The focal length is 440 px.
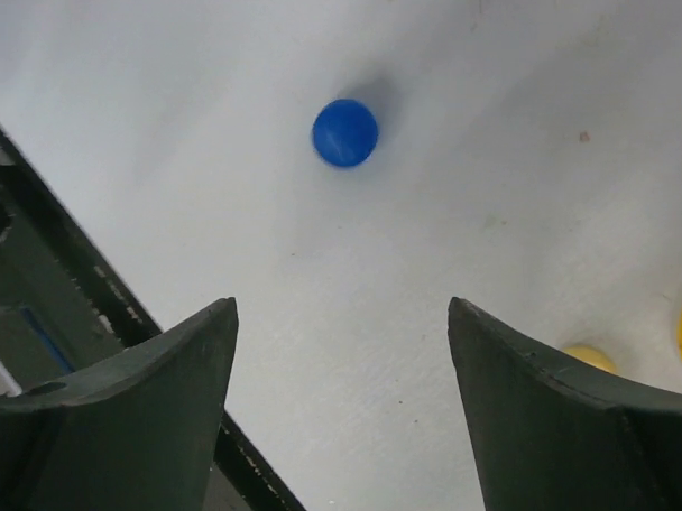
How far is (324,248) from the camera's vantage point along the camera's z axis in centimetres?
23.4

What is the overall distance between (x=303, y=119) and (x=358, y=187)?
0.046 metres

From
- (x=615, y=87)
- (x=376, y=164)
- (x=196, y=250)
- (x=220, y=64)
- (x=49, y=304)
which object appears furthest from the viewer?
(x=49, y=304)

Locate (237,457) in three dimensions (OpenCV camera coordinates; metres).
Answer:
(-0.069, 0.134, 0.288)

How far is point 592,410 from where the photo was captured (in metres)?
0.061

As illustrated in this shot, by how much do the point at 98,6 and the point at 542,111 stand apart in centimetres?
25.8

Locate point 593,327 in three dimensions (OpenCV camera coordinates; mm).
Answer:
(112, 32, 192)

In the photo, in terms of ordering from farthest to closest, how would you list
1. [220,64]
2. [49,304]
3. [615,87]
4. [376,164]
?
1. [49,304]
2. [220,64]
3. [376,164]
4. [615,87]

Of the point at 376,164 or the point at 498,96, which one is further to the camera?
the point at 376,164

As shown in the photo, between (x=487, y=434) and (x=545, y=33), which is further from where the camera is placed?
(x=545, y=33)

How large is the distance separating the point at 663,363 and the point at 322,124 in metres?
0.180

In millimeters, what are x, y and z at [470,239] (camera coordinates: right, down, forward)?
(61, -8, 205)

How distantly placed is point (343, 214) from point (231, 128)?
80 millimetres

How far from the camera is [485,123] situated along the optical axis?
19.4 centimetres

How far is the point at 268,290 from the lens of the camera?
9.91 inches

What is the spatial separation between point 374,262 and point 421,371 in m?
0.061

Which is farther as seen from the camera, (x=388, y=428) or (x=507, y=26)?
(x=388, y=428)

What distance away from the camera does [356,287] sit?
23.1 centimetres

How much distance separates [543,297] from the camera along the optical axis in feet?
0.648

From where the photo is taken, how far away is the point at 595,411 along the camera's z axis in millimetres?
60

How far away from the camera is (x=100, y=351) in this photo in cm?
31.1

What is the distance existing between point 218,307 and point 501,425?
0.276ft

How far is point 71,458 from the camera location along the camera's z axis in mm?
61
